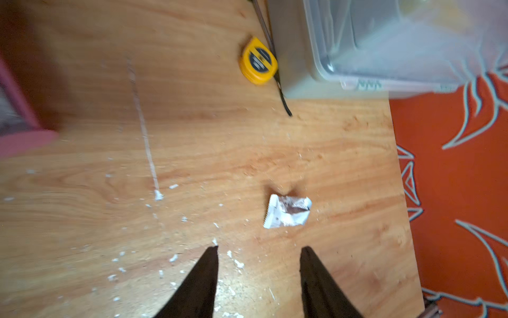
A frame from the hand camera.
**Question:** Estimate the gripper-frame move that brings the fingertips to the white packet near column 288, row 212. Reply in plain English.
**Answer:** You'd move 49 mm to the right, 107 mm down and 141 mm forward.

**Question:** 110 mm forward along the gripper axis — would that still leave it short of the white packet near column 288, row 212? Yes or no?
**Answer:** Yes

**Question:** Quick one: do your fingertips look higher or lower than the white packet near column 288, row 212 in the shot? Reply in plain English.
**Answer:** The fingertips are lower in the shot.

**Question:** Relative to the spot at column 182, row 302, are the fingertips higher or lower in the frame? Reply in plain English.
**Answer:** In the frame, the fingertips appear higher than the spot at column 182, row 302.

